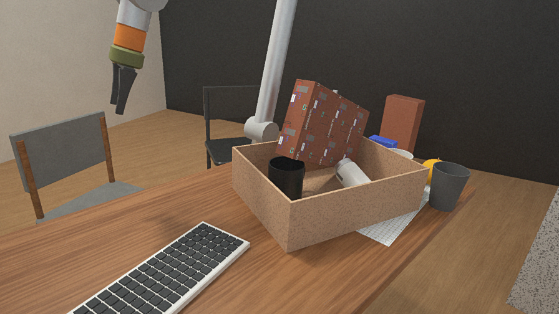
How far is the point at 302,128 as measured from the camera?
75.9 cm

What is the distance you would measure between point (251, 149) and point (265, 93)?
0.185m

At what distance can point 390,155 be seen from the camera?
907mm

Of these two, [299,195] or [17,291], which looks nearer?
[17,291]

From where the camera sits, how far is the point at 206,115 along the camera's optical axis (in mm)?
2302

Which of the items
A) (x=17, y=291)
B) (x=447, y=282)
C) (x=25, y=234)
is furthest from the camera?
(x=447, y=282)

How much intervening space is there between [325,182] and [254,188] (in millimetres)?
270

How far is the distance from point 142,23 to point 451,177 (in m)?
0.768

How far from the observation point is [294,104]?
0.776 meters

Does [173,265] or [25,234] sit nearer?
[173,265]

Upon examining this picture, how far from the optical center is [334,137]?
0.873 meters

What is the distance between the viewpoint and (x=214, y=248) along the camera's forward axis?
649mm

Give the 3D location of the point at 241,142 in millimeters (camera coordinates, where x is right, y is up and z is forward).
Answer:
(-279, 107, 2395)

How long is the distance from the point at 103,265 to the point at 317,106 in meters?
0.553

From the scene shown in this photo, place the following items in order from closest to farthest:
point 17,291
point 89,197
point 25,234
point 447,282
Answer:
point 17,291, point 25,234, point 89,197, point 447,282

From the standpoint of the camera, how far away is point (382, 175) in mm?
947

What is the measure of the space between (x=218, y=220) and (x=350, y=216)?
0.302 meters

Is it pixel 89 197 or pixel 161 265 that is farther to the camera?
pixel 89 197

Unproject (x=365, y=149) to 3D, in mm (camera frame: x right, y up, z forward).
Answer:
(260, 22, 990)

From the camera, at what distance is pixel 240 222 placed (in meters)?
0.763

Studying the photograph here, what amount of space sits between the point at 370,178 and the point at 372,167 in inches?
1.43

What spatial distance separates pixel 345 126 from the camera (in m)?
0.898

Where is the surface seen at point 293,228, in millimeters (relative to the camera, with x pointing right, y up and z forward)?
(28, -143, 655)
